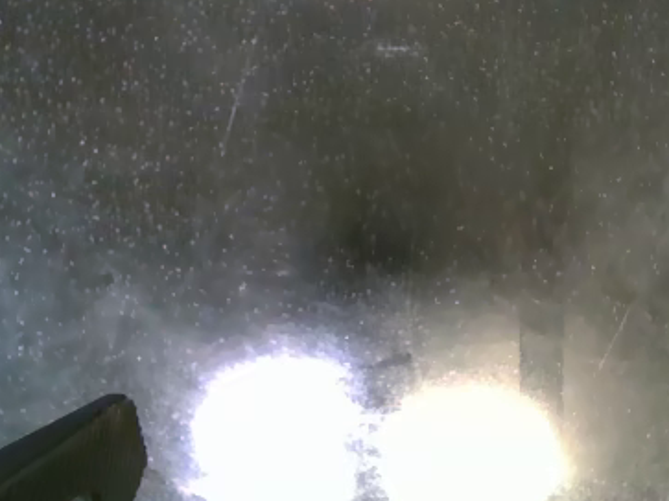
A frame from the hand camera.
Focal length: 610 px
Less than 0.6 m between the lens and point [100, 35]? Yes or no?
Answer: Yes.
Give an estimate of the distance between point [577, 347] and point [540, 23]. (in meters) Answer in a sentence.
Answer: The distance separating point [577, 347] and point [540, 23] is roughly 0.131 m.
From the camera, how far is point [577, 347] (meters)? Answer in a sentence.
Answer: The distance from the camera to point [577, 347] comes out to 0.231 m.
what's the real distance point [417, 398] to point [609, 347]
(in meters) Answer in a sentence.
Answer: Taking depth into account, point [417, 398] and point [609, 347] are 0.080 m apart.
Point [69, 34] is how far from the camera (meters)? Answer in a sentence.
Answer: The distance between the lens and point [69, 34] is 0.245 m.
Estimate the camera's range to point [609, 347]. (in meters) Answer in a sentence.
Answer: The distance between the lens and point [609, 347] is 0.230 m.
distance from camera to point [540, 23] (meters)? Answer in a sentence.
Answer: Point [540, 23] lies at roughly 0.230 m from the camera.
